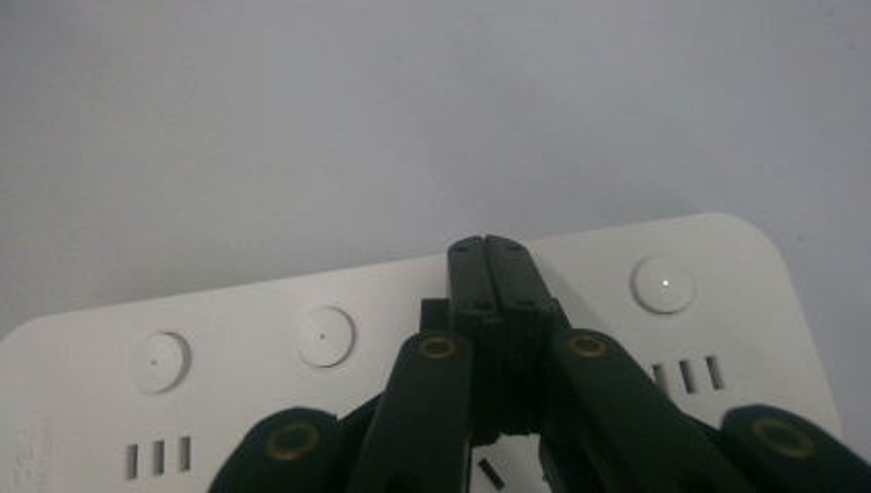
(1) how wide the round button at pixel column 664, row 286 is?
Solution: 0.014 meters
(2) Tell me the distance from the camera to the white power strip at pixel column 140, row 383.
Solution: 0.109 meters
